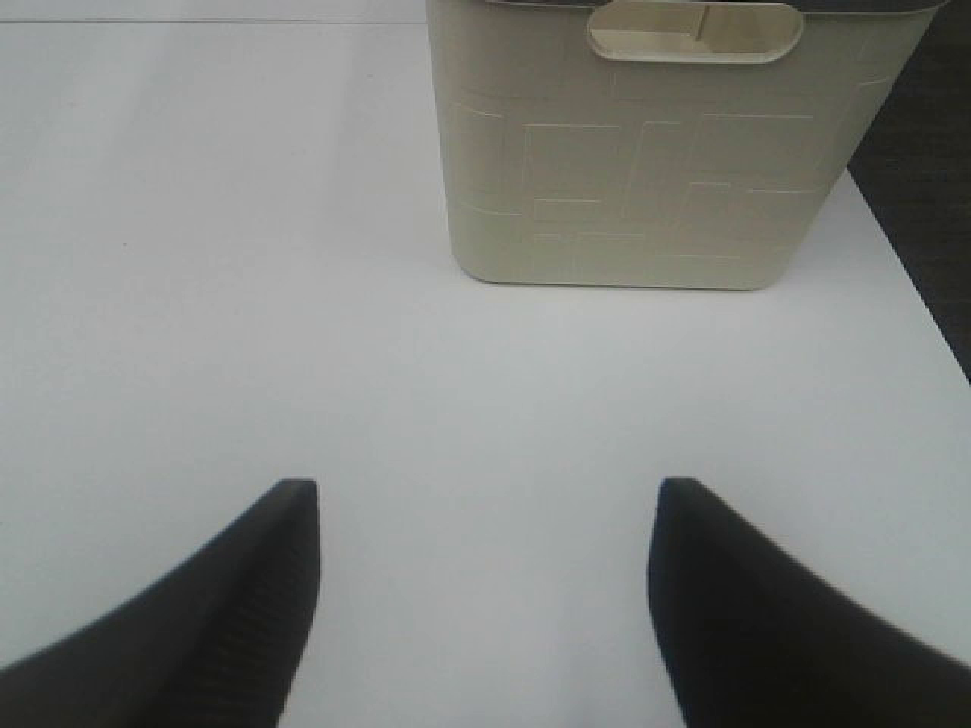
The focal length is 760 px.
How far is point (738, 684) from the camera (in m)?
0.088
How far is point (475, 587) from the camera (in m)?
0.367
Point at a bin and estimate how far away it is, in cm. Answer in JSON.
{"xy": [634, 143], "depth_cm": 39.2}
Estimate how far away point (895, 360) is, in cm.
46.4
